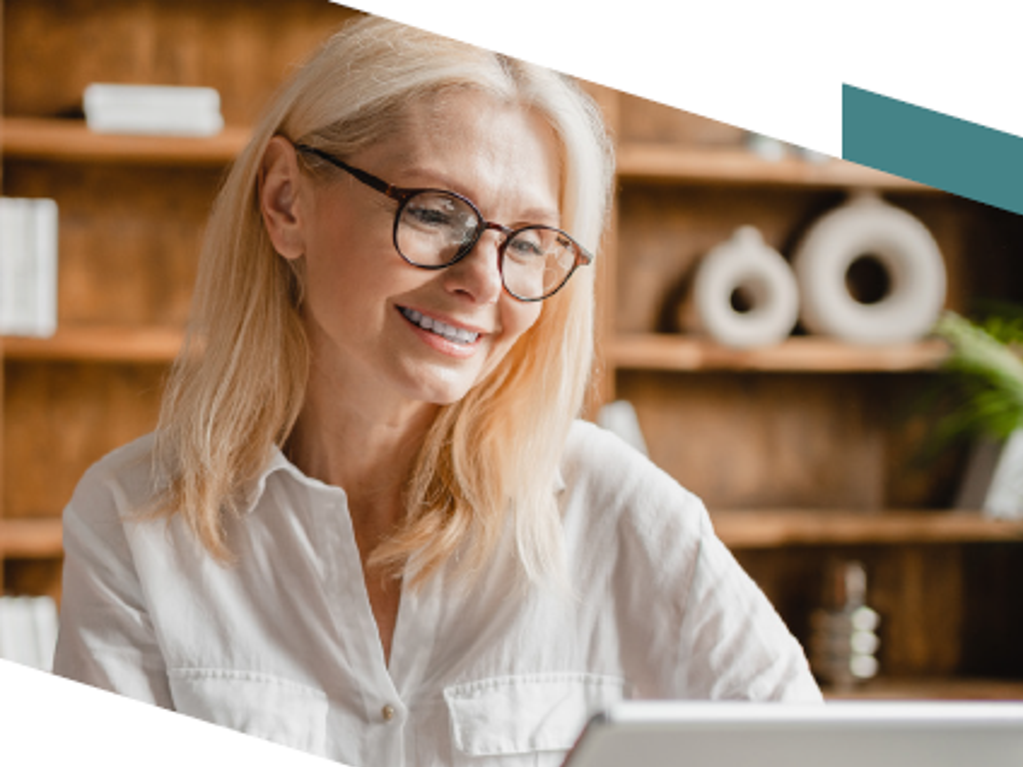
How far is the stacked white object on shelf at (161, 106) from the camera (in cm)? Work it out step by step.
Opposite edges: (82, 107), (221, 112)
True span ≈ 25.8 cm
Apparent span = √((221 − 82)² + (112 − 107)²) = 139 px
Focal length ≈ 1340 px
Depth = focal length × true span / apparent span = 1340 × 25.8 / 139 = 248.7 cm
